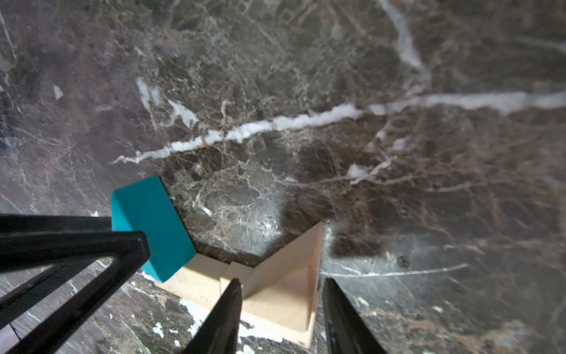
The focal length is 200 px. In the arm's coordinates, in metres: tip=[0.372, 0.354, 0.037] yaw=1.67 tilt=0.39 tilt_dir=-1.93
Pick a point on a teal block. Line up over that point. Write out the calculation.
Teal block: pixel (144, 211)
Where the gripper would land: (282, 290)
Gap right in the picture ≈ -0.088 m
Gap up in the picture ≈ 0.023 m
Picture right, in the arm's axes = (cos(yaw), sin(yaw)) = (cos(1.67), sin(1.67)) = (-0.099, 0.995)
Picture up, in the arm's axes = (-sin(yaw), cos(yaw)) = (-0.995, -0.099)
Move = gap right × picture right + gap up × picture up = -0.088 × (-0.099, 0.995) + 0.023 × (-0.995, -0.099) = (-0.014, -0.090) m
Goal = tip + move = (0.372, 0.354) + (-0.014, -0.090) = (0.358, 0.264) m
Distance to move = √((-0.014)² + (-0.090)²) = 0.091 m
Lined up to begin with (within 0.02 m)? 0.091 ≥ 0.02, so no
